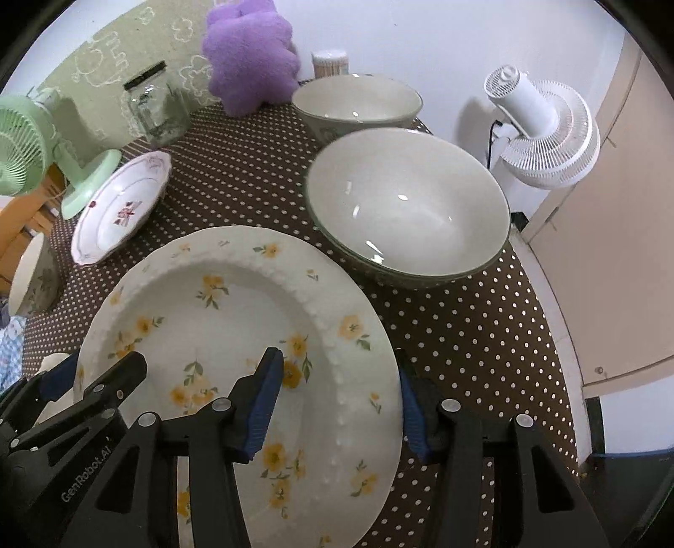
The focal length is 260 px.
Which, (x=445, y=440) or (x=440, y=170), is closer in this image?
(x=445, y=440)

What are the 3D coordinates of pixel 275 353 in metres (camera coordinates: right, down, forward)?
(-0.025, 0.028, 0.106)

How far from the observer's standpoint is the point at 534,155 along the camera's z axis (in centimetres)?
35.8

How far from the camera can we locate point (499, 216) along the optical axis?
129 mm

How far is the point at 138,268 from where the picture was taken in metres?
0.14

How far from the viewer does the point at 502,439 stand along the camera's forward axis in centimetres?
5.8

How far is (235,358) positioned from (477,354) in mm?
161

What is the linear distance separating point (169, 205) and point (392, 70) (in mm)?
481

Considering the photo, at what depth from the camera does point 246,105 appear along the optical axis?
0.971ft

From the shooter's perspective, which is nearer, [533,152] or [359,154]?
[359,154]

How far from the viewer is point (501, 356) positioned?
0.527ft

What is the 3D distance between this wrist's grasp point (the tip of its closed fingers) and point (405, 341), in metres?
0.06

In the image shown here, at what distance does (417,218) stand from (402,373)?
0.13 m

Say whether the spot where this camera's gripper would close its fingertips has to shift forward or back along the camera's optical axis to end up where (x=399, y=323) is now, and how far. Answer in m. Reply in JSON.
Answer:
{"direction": "forward", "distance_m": 0.047}

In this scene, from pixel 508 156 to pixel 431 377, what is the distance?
535 mm

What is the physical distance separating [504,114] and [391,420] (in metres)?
0.56

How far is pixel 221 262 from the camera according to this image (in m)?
0.13

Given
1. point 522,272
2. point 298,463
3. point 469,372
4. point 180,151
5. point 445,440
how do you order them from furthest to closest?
point 180,151, point 522,272, point 469,372, point 298,463, point 445,440

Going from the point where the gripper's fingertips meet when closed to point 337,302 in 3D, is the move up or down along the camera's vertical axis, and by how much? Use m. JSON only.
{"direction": "up", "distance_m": 0.030}

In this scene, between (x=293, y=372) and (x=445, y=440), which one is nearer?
(x=445, y=440)

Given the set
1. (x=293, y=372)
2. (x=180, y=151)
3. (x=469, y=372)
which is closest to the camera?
(x=293, y=372)

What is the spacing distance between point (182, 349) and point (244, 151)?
243mm

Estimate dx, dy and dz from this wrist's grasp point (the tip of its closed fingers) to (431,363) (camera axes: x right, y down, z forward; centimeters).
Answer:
(6.5, 1.5, 3.4)

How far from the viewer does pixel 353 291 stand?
0.12m

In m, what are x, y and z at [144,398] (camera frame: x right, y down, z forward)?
(-0.118, 0.069, 0.118)

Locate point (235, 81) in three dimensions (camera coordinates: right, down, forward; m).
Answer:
(-0.140, -0.291, 0.259)

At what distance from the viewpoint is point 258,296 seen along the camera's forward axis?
0.441ft
